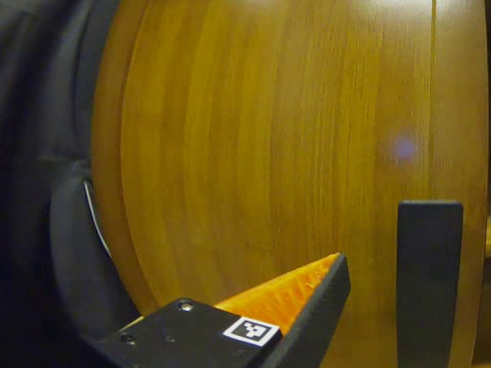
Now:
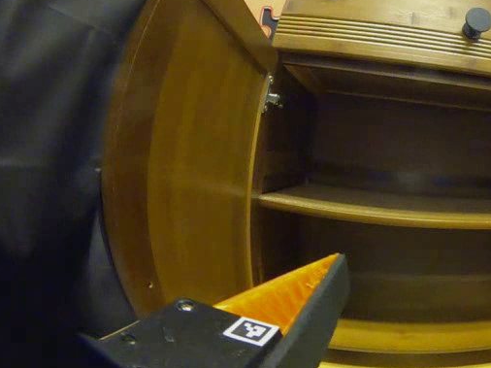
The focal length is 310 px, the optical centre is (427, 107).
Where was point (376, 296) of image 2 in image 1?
hidden
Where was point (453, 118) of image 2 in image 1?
hidden
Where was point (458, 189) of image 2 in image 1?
hidden
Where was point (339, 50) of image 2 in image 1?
out of view
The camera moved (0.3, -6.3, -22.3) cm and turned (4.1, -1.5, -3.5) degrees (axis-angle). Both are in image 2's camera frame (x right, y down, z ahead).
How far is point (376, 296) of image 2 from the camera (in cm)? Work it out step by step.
In image 1: hidden, so can't triangulate
Depth ~ 59.0 cm
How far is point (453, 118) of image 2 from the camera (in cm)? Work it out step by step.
In image 1: hidden, so can't triangulate
Depth ~ 76.2 cm
